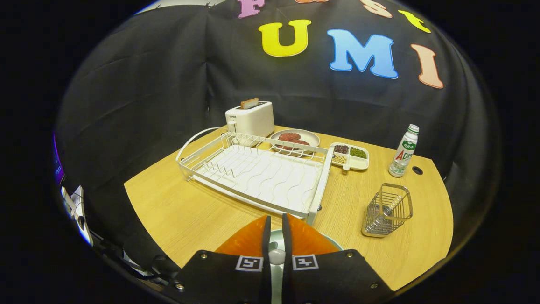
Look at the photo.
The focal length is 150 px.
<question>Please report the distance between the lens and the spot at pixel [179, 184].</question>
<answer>0.423m</answer>
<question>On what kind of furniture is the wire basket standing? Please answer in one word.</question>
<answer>Table</answer>
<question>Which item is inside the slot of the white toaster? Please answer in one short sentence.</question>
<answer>A slice of bread is in the slot of the white toaster.</answer>
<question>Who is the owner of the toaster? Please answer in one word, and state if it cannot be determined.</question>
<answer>Unknown</answer>
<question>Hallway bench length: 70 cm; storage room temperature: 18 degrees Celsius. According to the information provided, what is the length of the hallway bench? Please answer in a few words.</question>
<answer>70 cm</answer>
